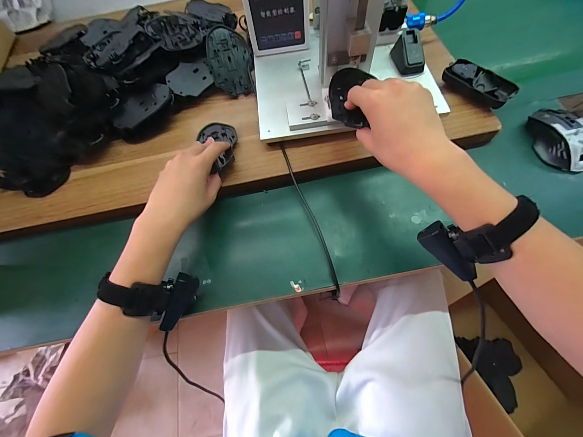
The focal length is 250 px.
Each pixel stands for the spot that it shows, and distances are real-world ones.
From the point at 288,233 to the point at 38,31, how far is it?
2.905ft

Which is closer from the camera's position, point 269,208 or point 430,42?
point 269,208

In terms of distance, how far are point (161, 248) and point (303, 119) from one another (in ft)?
0.910

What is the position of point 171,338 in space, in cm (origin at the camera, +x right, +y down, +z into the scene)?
(-47.8, 47.7, 98.2)

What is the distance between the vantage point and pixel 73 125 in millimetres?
441

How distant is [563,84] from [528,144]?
175 mm

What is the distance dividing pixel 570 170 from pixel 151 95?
69.6 cm

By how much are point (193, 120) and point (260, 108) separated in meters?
0.136

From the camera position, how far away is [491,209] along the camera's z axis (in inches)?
8.92

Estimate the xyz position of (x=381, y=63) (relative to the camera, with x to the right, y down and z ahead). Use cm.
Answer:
(16.3, -27.8, 44.4)

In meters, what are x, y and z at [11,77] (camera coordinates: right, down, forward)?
(-0.539, -0.271, 0.474)

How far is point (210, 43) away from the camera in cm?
45.0

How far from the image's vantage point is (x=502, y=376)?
0.874m

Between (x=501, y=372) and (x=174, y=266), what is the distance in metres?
1.159

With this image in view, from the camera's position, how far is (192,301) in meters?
0.342

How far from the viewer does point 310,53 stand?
1.554 ft

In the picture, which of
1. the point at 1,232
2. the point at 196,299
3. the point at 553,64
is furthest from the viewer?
the point at 553,64

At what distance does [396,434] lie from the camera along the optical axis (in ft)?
1.205

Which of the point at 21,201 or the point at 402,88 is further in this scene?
the point at 21,201

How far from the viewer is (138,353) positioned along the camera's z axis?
0.939 ft

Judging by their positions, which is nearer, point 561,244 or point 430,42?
point 561,244

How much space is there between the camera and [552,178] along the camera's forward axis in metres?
0.387

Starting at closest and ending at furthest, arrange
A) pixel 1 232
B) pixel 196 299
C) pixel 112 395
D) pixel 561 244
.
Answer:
pixel 561 244 < pixel 112 395 < pixel 196 299 < pixel 1 232
